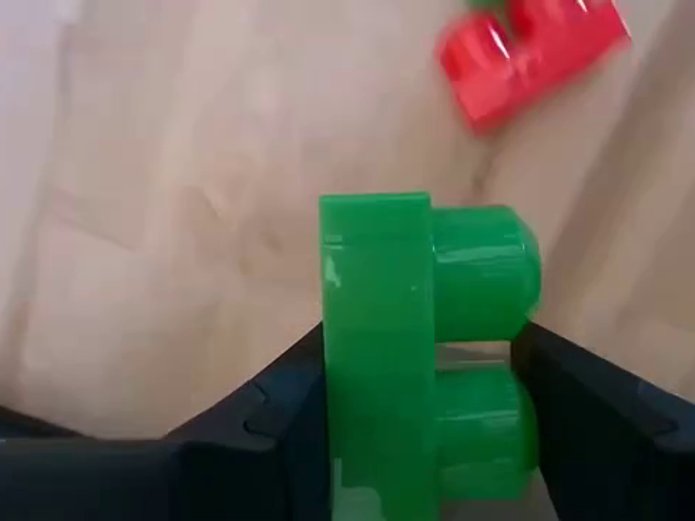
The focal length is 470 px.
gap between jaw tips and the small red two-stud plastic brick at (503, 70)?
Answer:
130 mm
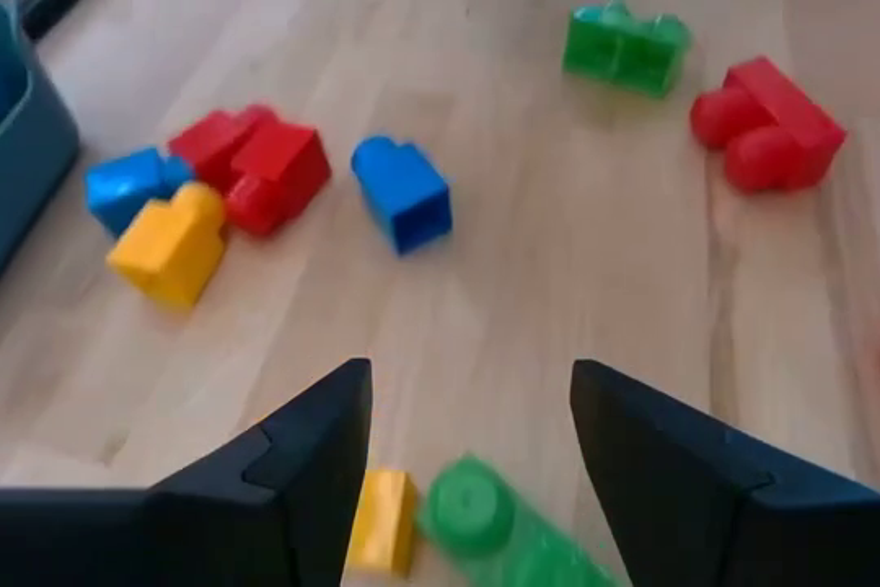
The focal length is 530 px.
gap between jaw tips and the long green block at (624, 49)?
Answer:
262 mm
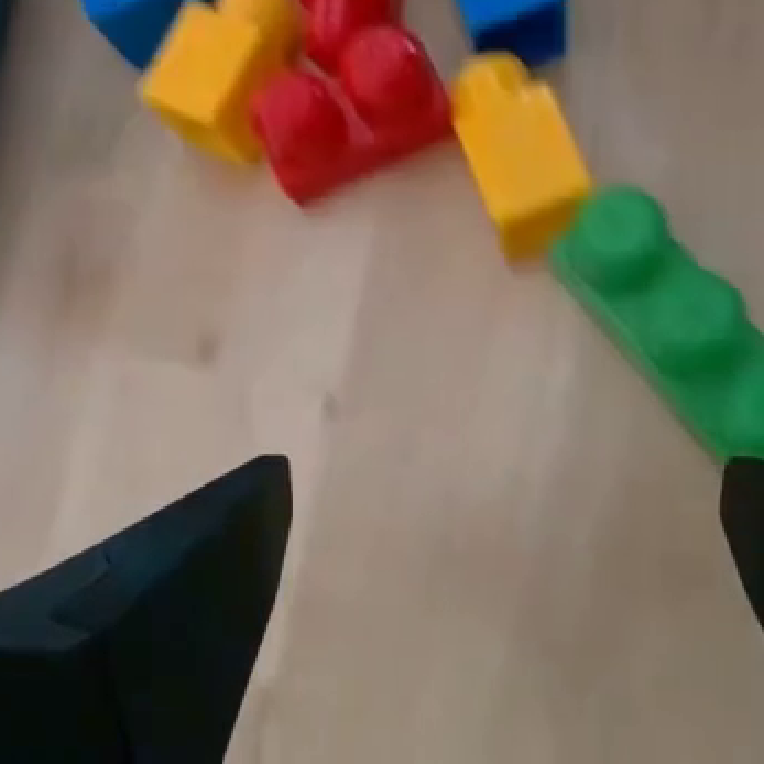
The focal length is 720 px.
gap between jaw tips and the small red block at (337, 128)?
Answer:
161 mm
